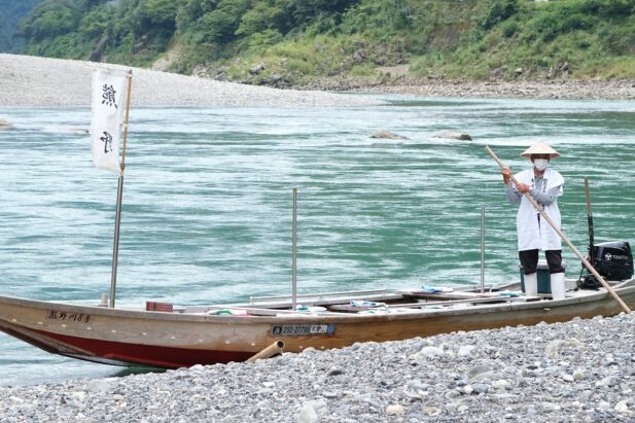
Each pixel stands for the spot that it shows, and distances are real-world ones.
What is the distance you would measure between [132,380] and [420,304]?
3604 mm

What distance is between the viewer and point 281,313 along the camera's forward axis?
12.0 meters

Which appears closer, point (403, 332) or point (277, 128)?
point (403, 332)

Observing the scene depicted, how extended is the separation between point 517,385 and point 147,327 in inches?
140

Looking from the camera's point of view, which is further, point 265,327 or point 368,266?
point 368,266

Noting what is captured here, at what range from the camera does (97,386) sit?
1030 cm

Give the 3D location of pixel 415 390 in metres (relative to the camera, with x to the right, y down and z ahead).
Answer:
(0.76, 1.38, 9.46)

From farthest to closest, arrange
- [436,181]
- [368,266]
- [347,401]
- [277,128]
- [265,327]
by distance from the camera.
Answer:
[277,128]
[436,181]
[368,266]
[265,327]
[347,401]

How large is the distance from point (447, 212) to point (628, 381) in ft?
52.8

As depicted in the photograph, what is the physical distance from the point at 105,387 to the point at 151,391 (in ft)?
1.88

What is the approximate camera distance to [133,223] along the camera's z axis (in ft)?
78.5

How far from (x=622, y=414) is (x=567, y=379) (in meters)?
1.01

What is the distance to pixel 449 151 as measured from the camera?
40.6 meters

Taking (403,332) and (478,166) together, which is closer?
(403,332)

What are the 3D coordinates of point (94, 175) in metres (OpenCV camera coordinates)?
(-6.06, -0.98, 32.85)

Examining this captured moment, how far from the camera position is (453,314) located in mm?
12176

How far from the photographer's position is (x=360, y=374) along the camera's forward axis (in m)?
10.1

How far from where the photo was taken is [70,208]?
25.9 m

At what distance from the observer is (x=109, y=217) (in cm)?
2476

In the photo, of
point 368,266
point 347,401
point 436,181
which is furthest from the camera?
point 436,181

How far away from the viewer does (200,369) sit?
35.4ft

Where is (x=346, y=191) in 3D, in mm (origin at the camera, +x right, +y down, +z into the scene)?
(692, -471, 29256)

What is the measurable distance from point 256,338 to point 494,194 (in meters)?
18.2
